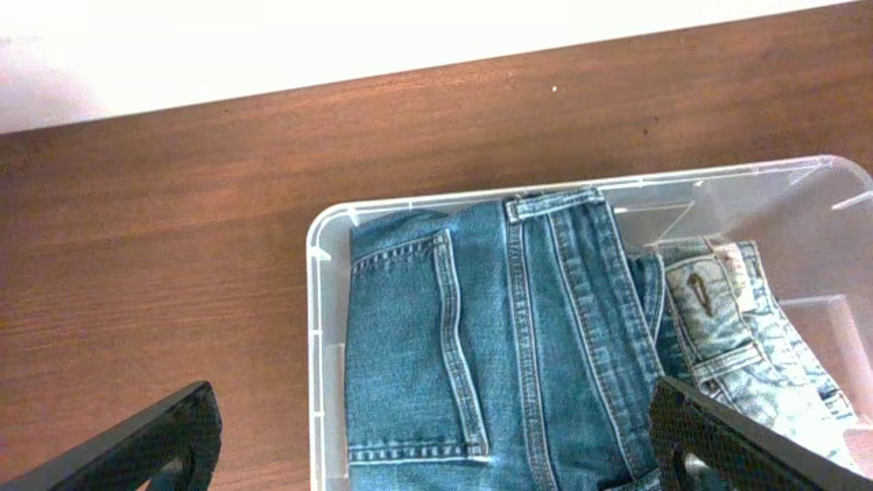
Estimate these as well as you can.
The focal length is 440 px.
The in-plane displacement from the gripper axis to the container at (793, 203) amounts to 28 centimetres to the right and 5 centimetres down.
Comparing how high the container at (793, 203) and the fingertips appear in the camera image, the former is higher.
